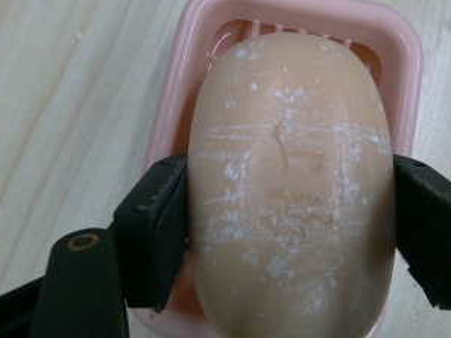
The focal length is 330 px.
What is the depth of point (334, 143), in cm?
7.6
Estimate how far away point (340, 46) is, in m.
0.090
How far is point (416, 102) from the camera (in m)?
0.117
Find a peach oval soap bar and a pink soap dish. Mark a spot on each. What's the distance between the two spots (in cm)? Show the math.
Peach oval soap bar: at (290, 178), depth ~ 7.4 cm
Pink soap dish: at (243, 8), depth ~ 12.0 cm
Gap across the image ~ 6.1 cm
Depth gap = 12.0 - 7.4 = 4.6 cm
Straight-line distance = sqrt(gap across the image**2 + depth gap**2) = sqrt(6.1**2 + 4.6**2) = 7.6 cm
